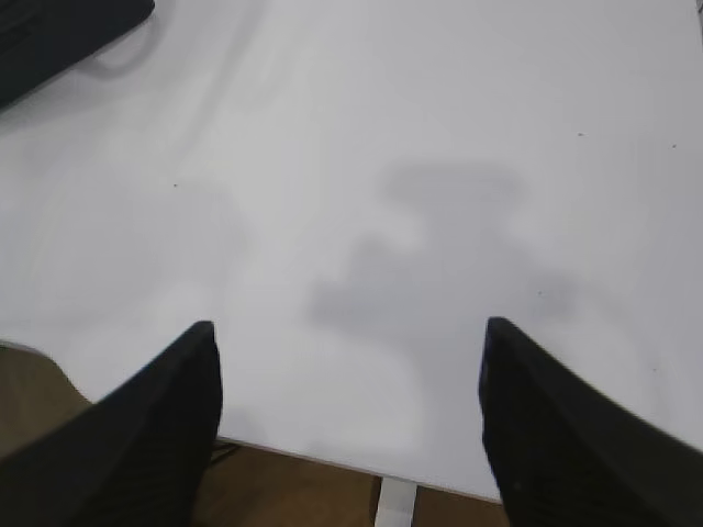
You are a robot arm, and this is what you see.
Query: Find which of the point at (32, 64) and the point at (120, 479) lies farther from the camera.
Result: point at (32, 64)
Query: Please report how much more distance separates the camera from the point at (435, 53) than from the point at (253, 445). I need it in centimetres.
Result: 15.5
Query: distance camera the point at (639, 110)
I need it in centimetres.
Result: 45.6
